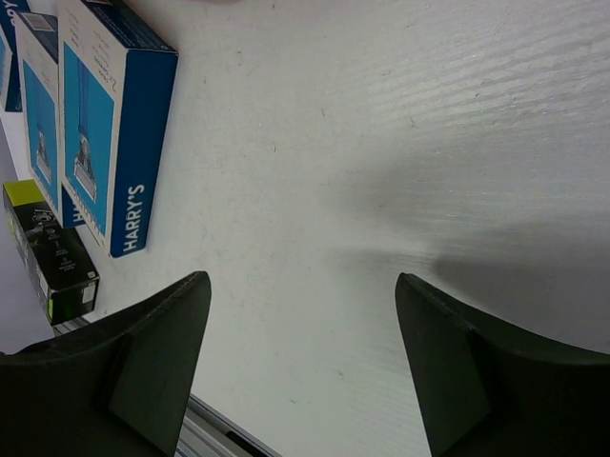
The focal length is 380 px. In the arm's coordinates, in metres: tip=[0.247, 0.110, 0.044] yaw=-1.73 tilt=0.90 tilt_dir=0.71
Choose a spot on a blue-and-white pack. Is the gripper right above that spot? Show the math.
Blue-and-white pack: pixel (117, 67)
Spot straight below the gripper: (358, 246)
Gap right in the image ~ -0.163 m
Gap up in the image ~ 0.084 m
Image right, in the arm's axes = (cos(yaw), sin(yaw)) = (cos(-1.73), sin(-1.73)) = (-0.159, -0.987)
Image up, in the arm's axes = (-sin(yaw), cos(yaw)) = (0.987, -0.159)
Move = gap right * image right + gap up * image up = -0.163 * (-0.159, -0.987) + 0.084 * (0.987, -0.159) = (0.109, 0.148) m
Goal = tip + move = (0.247, 0.110) + (0.109, 0.148) = (0.356, 0.258) m
Distance to move = sqrt(0.109**2 + 0.148**2) = 0.184 m
Lined up (within 0.02 m)? 0.184 >= 0.02, so no
